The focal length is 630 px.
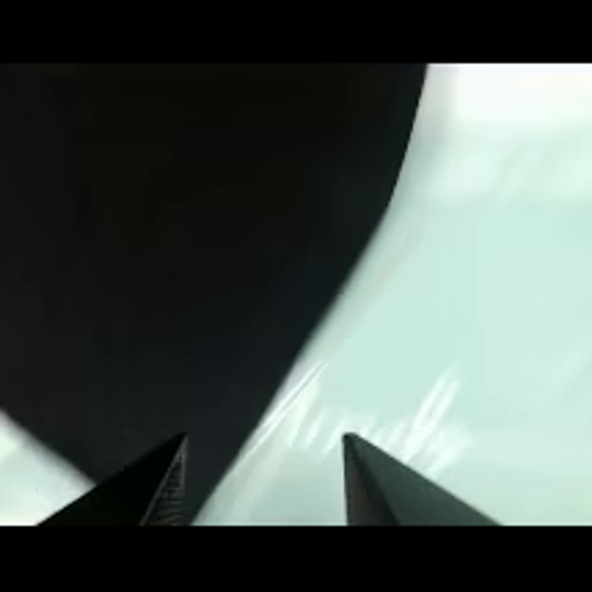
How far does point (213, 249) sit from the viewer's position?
27.4 cm

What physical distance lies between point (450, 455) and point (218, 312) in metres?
0.12

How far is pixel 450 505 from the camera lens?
0.14 m

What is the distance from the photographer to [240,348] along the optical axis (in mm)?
292

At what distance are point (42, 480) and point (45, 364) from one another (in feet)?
0.37

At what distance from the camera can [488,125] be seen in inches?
8.18

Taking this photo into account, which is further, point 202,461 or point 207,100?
point 202,461

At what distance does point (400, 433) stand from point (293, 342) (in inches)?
2.40

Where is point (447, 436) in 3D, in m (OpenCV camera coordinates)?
(0.063, 0.059, 0.264)

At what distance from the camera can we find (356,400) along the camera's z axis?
276 millimetres

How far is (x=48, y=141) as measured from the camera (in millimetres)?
287

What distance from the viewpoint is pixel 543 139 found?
0.20 m

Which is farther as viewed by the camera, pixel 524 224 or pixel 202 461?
pixel 202 461

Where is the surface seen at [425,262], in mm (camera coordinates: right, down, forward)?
(47, -12, 235)

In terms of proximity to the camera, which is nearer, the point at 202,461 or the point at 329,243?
the point at 329,243

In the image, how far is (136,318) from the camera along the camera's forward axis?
31.3cm

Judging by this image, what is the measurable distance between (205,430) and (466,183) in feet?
0.62

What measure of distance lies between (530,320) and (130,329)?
0.625ft

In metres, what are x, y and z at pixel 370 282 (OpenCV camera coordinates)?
(0.029, -0.005, 0.248)

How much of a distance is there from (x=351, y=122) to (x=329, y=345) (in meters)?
0.09

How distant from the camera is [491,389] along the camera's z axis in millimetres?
246
